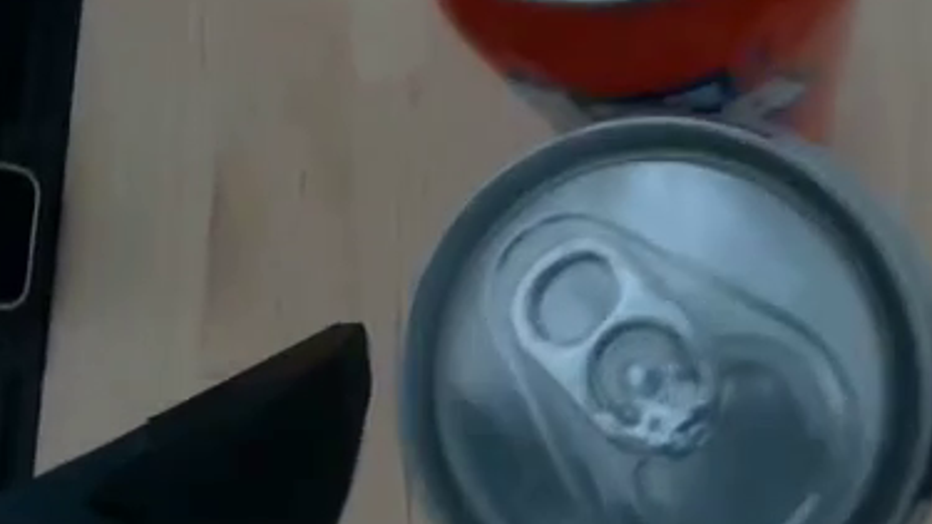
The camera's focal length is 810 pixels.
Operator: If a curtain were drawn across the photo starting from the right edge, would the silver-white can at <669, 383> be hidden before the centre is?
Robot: Yes
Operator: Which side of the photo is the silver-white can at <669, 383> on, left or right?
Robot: Right
